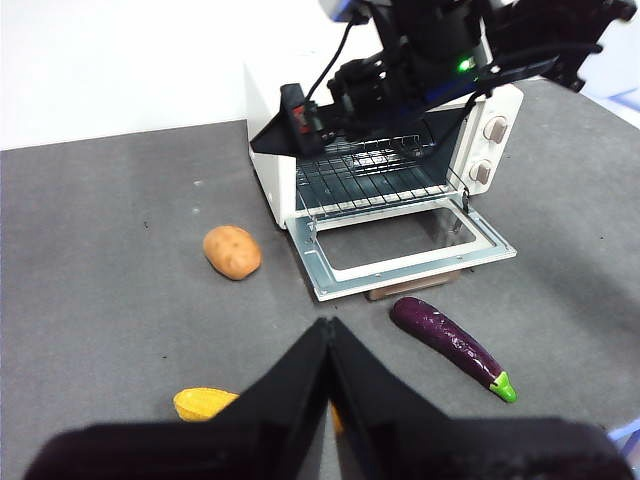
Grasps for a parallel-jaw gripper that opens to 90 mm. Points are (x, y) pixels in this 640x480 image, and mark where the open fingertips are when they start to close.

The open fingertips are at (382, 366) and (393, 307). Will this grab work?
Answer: No

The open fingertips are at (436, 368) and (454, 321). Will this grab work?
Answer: Yes

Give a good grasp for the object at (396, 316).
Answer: [[455, 383], [456, 320]]

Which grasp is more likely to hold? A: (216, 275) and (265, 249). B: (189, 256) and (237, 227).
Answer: A

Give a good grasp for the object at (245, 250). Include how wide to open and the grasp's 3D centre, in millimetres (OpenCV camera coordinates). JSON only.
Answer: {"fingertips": [[207, 269], [256, 240]], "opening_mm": 81, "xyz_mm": [-129, 19, 621]}

